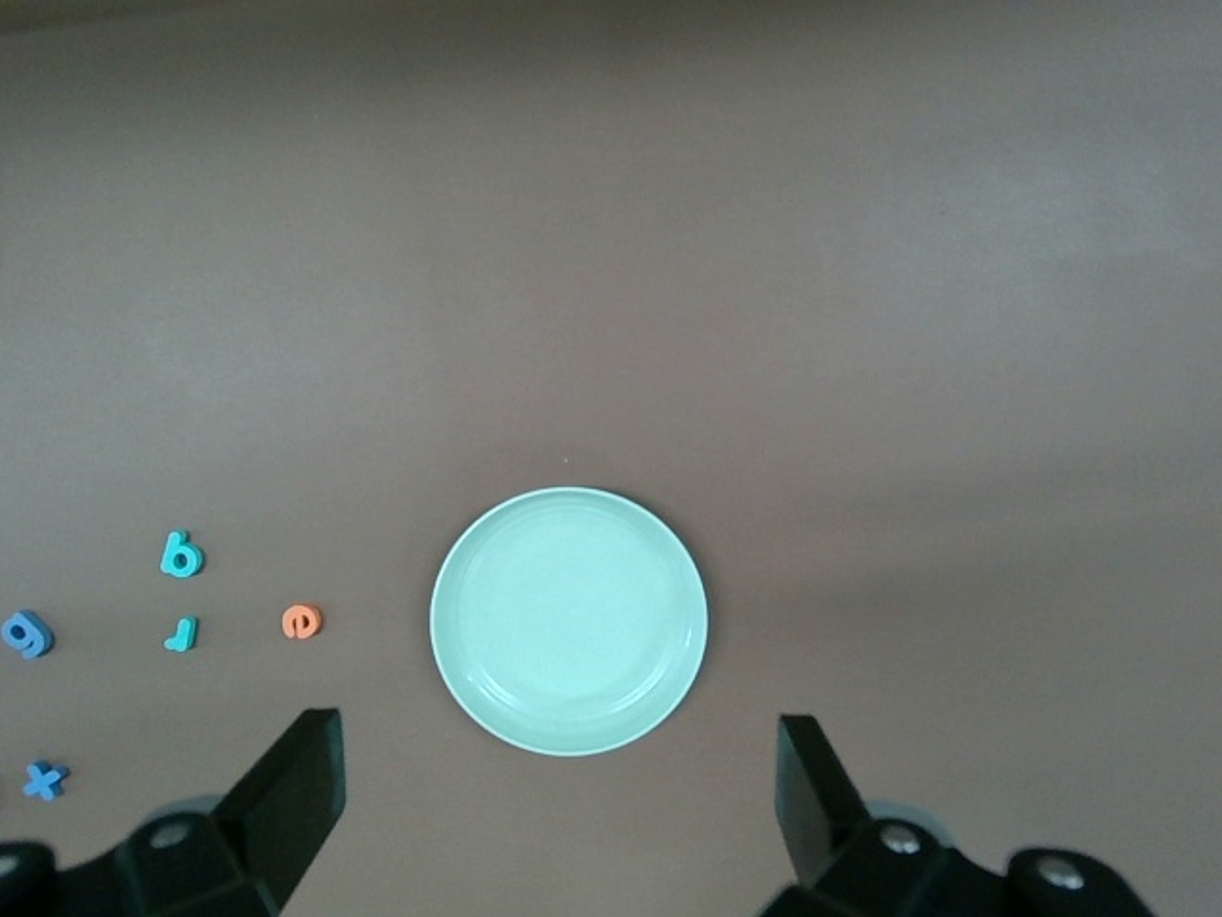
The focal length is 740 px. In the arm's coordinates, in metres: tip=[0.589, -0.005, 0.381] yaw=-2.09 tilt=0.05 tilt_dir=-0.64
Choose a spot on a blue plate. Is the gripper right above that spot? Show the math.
Blue plate: pixel (569, 610)
Spot straight below the gripper: (593, 510)
Gap right in the image ≈ -0.018 m
Gap up in the image ≈ -0.075 m
Image right, in the arm's axes = (cos(yaw), sin(yaw)) = (cos(-2.09), sin(-2.09)) = (-0.496, -0.868)
Image up, in the arm's axes = (-sin(yaw), cos(yaw)) = (0.868, -0.496)
Move = gap right × image right + gap up × image up = -0.018 × (-0.496, -0.868) + (-0.075) × (0.868, -0.496) = (-0.056, 0.053) m
Target = tip + move = (0.589, -0.005) + (-0.056, 0.053) = (0.533, 0.048) m
Distance to move = √((-0.056)² + 0.053²) = 0.077 m
Lined up (within 0.02 m)? 0.077 ≥ 0.02, so no
